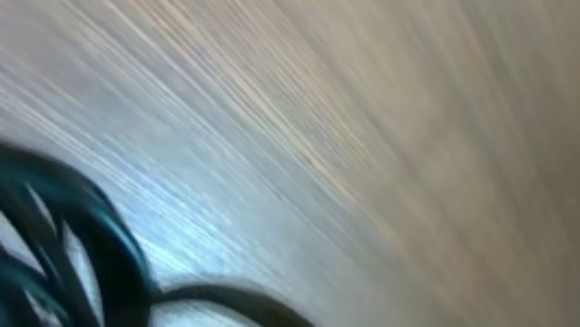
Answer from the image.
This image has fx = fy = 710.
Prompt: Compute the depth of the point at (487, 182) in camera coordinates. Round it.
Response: About 55 centimetres from the camera.

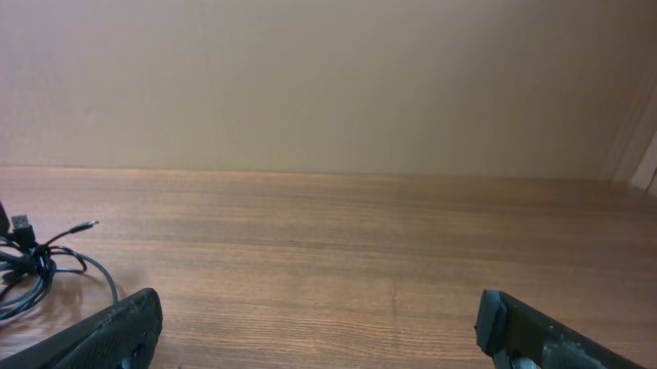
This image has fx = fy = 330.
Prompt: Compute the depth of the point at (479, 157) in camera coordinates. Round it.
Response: About 61 centimetres from the camera.

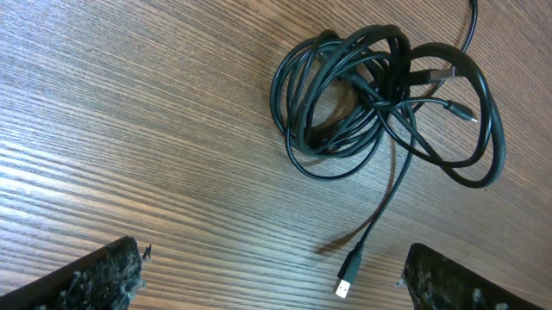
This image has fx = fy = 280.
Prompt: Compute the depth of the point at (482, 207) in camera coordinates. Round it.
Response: About 30 centimetres from the camera.

